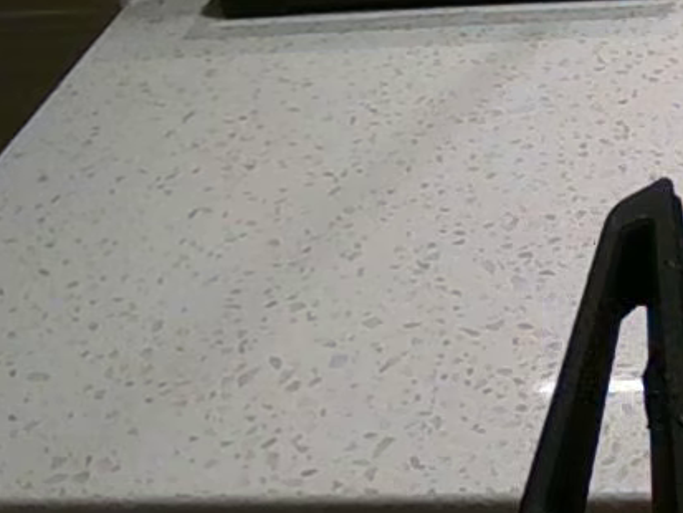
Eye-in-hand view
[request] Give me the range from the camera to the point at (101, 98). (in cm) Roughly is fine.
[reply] roughly 51 centimetres
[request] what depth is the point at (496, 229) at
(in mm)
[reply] roughly 373 millimetres
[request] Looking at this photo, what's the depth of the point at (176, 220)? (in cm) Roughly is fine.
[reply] roughly 42 centimetres
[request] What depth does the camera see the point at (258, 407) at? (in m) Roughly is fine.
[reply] roughly 0.33 metres
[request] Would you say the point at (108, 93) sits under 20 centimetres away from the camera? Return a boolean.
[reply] false
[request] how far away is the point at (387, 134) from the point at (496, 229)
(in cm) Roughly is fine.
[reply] roughly 8 centimetres
